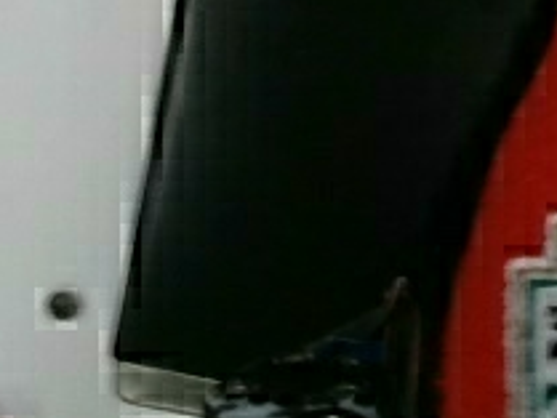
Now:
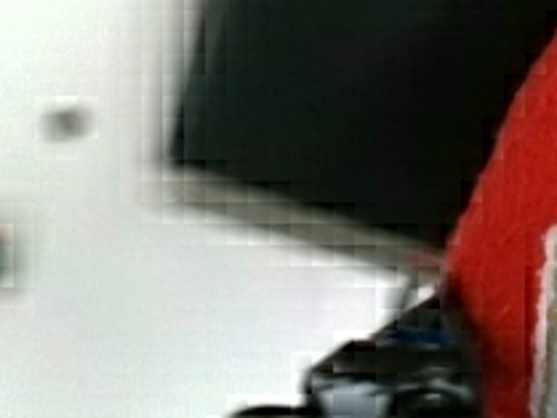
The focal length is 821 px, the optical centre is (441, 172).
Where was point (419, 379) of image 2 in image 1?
on the gripper
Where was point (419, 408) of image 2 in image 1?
on the gripper
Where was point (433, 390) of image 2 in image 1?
on the gripper
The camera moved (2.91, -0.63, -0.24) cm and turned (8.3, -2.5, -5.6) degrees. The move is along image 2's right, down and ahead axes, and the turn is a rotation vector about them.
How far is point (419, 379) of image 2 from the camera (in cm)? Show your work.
In image 1: it moves with the camera, so can't triangulate
Depth ≈ 11.8 cm
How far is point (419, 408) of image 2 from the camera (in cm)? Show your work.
In image 1: it moves with the camera, so can't triangulate
Depth ≈ 10.7 cm
